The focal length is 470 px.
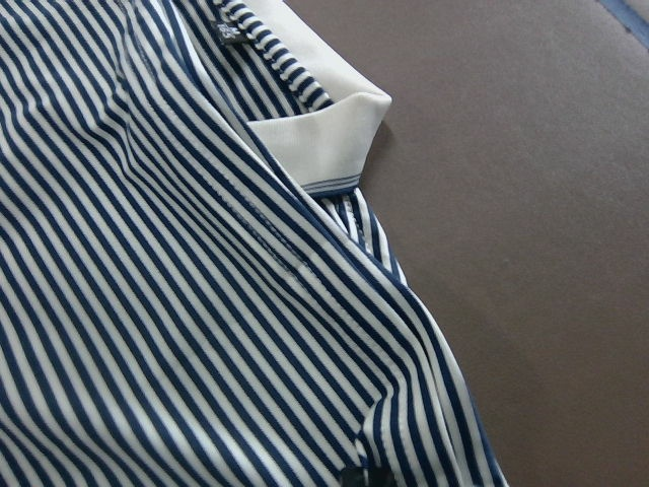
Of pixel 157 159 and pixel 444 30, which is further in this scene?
pixel 444 30

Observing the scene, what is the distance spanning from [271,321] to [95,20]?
17.0 cm

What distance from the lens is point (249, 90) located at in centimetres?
20.9

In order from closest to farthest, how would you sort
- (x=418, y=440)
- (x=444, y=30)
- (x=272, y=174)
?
1. (x=418, y=440)
2. (x=272, y=174)
3. (x=444, y=30)

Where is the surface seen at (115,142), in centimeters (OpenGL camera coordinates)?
(-9.0, 4.2, -20.0)

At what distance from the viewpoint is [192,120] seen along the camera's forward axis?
0.171 m

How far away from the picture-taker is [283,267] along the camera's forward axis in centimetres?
17.2

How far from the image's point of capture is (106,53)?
0.218 m

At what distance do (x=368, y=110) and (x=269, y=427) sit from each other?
4.96 inches

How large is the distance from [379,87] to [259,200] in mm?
86

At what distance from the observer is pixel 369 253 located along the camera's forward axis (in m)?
0.184

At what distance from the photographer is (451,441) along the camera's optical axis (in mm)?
143

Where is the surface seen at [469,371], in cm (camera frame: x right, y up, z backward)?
(5.2, -4.7, -17.1)

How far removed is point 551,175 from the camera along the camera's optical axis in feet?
0.645

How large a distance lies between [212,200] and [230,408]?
7.5 centimetres

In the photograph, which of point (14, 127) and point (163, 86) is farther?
point (14, 127)

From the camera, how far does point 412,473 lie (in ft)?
0.480

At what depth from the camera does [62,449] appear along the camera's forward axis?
0.163 meters

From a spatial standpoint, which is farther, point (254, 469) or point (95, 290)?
point (95, 290)

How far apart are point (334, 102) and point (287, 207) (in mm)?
58

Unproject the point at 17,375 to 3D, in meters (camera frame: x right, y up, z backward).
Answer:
(-0.112, -0.049, -0.170)

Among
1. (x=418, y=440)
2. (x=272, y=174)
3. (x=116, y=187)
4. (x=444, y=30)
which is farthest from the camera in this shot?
(x=444, y=30)

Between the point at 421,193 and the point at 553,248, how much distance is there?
5.6cm
